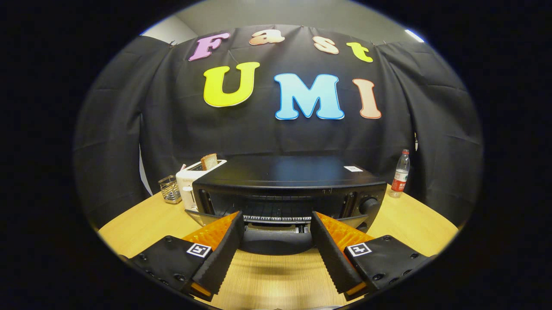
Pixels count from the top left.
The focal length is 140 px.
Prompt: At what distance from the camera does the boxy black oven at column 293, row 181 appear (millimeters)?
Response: roughly 215 mm

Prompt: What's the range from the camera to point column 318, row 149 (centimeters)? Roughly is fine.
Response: roughly 68 cm

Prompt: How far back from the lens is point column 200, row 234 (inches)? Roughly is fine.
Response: roughly 3 in

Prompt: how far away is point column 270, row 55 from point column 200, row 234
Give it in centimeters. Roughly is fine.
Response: roughly 92 cm

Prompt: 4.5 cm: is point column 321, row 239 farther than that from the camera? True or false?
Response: true

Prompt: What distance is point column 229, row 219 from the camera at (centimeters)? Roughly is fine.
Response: roughly 12 cm

